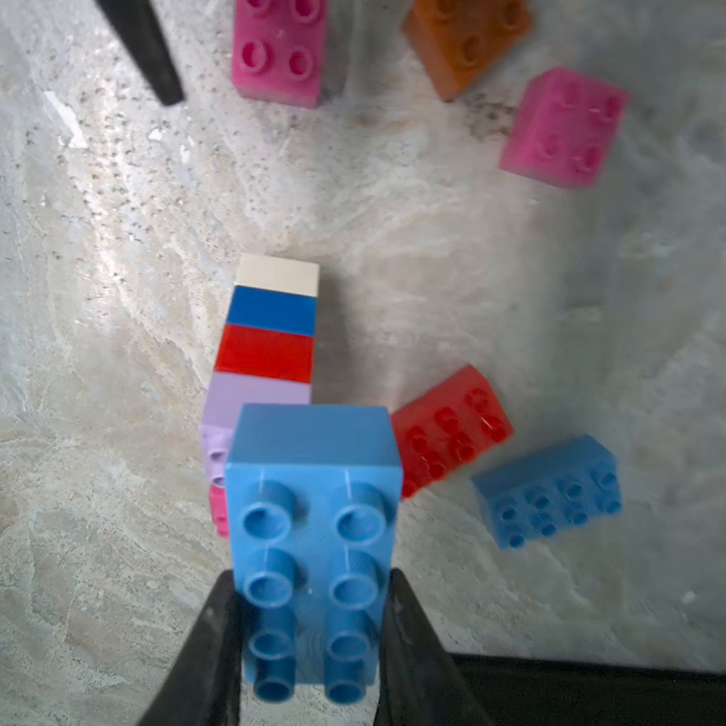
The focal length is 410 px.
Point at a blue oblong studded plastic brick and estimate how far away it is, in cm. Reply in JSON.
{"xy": [315, 467], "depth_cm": 7.5}
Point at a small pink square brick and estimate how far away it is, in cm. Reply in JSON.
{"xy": [569, 114], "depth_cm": 14.4}
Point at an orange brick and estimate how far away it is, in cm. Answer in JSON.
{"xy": [460, 34], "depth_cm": 13.7}
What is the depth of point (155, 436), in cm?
21.3
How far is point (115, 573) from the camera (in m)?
0.246
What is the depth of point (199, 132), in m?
0.163
